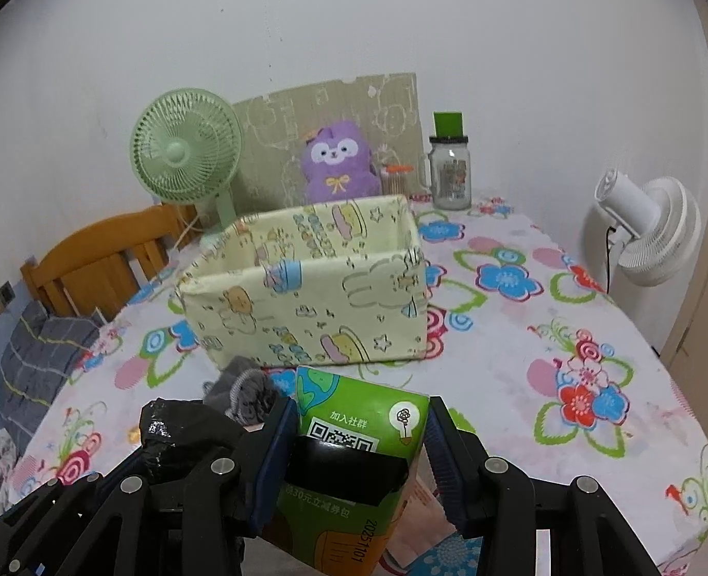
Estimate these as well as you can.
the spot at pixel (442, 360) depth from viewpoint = 250 millimetres.
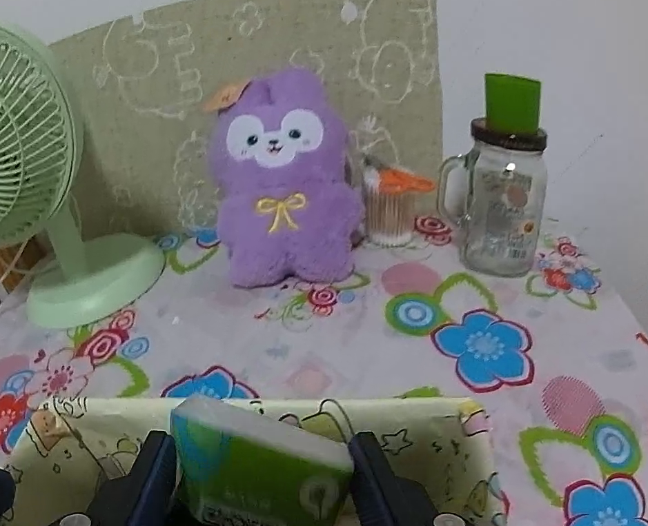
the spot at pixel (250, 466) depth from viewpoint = 94 millimetres.
